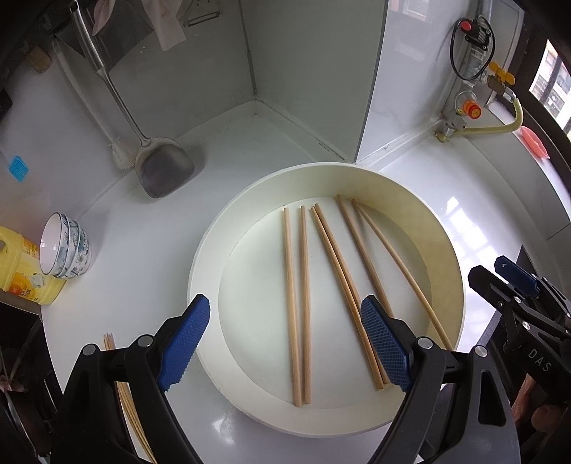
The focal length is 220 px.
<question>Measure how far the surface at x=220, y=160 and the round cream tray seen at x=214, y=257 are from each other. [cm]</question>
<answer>Roughly 21.2cm</answer>
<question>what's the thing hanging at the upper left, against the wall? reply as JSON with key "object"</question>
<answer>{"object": "metal spatula"}</answer>
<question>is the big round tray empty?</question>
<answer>No, there are several chopsticks lying in it.</answer>
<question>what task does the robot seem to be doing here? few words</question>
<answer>moving chopsticks into a round tray</answer>
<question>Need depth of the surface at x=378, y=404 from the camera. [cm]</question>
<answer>Roughly 16.7cm</answer>
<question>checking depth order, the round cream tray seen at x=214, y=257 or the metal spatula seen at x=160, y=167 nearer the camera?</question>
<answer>The round cream tray</answer>
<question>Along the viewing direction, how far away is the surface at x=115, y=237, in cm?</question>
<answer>Roughly 32.0cm</answer>
